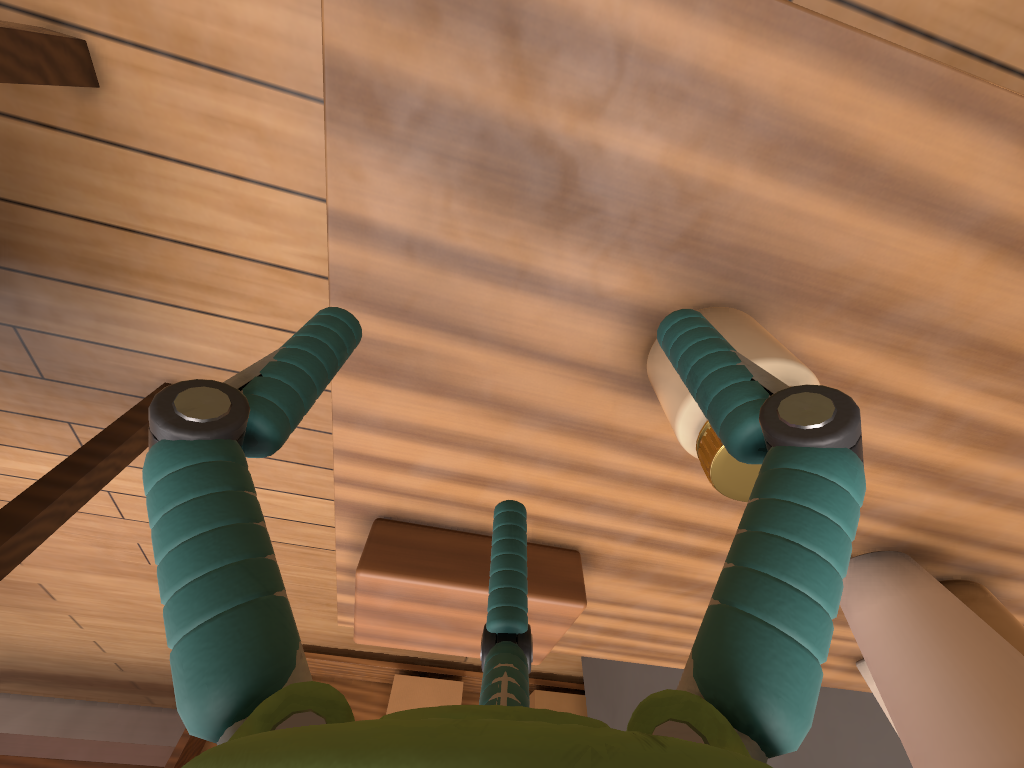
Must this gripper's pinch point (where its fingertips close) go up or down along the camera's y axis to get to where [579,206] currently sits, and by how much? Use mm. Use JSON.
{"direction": "up", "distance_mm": 105}

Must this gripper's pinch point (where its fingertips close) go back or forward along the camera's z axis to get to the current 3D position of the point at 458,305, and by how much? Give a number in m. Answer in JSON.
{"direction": "forward", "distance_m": 0.118}

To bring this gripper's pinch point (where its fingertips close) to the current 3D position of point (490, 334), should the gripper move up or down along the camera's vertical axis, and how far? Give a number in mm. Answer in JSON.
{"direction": "up", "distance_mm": 40}

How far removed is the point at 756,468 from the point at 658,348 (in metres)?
0.092

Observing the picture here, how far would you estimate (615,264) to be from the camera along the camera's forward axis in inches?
9.05

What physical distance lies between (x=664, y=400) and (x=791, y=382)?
2.54 inches

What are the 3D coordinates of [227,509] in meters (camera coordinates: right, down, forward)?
(-0.044, 0.019, 0.058)

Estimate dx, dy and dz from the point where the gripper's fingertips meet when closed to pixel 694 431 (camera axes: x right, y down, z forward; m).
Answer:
(0.100, 0.020, 0.076)

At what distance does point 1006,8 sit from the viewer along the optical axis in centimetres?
63.7

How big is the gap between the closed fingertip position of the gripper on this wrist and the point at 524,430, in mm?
184

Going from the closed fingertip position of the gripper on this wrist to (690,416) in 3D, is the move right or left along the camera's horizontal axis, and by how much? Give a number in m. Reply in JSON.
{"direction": "right", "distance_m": 0.097}

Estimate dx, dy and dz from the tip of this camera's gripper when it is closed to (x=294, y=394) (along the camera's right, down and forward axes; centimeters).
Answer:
(-4.5, -0.4, -4.9)

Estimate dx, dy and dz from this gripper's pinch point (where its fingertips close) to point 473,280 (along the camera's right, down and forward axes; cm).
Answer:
(-2.3, -7.1, 10.8)

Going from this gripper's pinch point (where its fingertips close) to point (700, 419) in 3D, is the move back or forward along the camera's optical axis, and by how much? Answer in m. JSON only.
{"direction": "forward", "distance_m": 0.071}

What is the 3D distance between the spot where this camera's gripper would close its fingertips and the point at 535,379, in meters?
0.152

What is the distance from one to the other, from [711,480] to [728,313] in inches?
4.10

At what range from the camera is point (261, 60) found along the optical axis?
0.694m

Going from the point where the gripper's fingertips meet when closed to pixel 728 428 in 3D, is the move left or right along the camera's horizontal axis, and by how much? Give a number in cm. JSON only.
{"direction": "right", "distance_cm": 4.3}

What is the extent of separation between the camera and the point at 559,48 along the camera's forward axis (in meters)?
0.173

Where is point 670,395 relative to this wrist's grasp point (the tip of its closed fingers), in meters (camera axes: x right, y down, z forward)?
(0.094, 0.001, 0.093)
